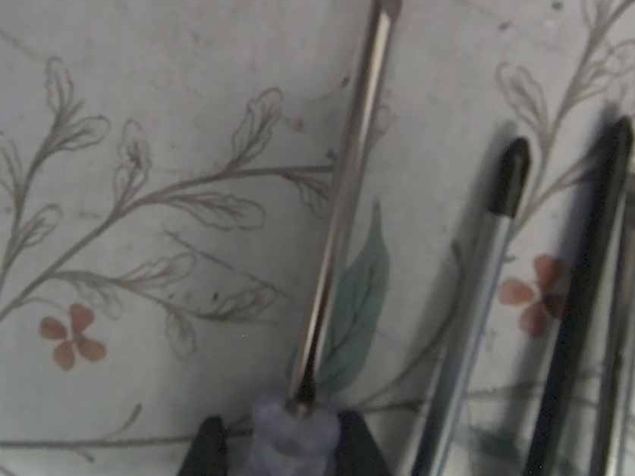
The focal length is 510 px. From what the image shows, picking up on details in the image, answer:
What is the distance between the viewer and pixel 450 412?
0.101 meters

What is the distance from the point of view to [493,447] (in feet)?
0.348

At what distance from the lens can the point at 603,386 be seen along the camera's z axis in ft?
0.336

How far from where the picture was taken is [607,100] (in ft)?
0.298

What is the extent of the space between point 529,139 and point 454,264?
2.5 cm

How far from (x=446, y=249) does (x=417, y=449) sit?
0.118 ft

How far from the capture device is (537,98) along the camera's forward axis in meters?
0.090

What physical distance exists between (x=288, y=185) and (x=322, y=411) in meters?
0.039

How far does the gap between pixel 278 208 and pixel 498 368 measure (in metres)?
0.049

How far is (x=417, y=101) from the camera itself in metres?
0.089

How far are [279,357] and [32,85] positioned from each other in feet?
0.214

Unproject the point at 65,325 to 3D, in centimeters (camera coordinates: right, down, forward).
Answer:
(-4.8, 1.5, 9.8)

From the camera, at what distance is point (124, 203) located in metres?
0.092

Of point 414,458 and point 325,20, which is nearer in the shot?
point 325,20

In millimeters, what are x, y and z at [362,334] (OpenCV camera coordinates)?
(8, 16, 100)

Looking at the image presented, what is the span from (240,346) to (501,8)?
0.242 feet

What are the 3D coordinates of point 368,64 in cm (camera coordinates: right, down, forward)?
(0.9, -2.9, 8.7)

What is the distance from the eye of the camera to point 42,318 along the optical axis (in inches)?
3.82

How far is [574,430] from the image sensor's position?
0.106 m
